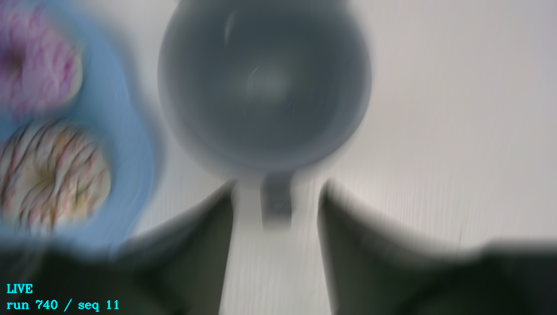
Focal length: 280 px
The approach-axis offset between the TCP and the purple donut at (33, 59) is 77 mm.
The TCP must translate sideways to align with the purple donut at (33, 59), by 150 mm left.
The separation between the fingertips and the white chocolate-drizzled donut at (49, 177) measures 154 mm.
